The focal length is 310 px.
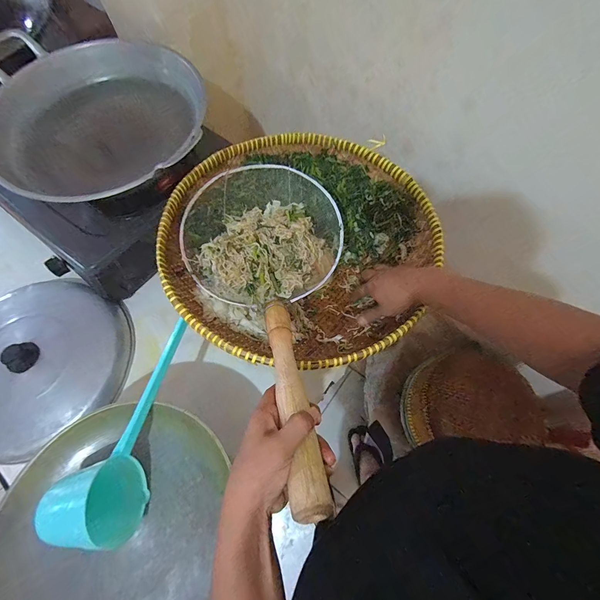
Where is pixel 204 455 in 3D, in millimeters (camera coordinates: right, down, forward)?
(-138, 225, 441)

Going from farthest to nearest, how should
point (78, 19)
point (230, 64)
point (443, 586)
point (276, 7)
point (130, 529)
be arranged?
point (78, 19), point (230, 64), point (276, 7), point (130, 529), point (443, 586)

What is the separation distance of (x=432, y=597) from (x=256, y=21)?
102.3cm

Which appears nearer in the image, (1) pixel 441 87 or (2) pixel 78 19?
(1) pixel 441 87

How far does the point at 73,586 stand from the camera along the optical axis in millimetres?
374

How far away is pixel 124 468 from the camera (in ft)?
1.349

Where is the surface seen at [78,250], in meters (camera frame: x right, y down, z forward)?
(-0.409, -0.091, 0.564)

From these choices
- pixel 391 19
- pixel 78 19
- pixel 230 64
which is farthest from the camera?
pixel 78 19

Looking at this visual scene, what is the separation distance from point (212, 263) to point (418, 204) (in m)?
0.371

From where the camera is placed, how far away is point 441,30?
0.483 meters

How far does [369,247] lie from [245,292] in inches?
10.61

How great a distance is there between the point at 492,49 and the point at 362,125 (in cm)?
28.9

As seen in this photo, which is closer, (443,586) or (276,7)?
(443,586)

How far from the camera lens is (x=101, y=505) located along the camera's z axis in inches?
14.43

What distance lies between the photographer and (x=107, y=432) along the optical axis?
0.525m

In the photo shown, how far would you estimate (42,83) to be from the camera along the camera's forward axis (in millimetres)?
544

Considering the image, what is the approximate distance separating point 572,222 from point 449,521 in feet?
1.592

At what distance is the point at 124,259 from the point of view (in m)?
0.602

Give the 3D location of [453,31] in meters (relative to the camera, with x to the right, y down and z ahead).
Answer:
(0.237, -0.414, 0.472)

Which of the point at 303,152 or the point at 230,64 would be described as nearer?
the point at 303,152

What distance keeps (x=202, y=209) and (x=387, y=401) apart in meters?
0.875

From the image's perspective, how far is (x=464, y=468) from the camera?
0.363 m

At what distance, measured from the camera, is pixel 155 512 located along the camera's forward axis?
0.426 meters
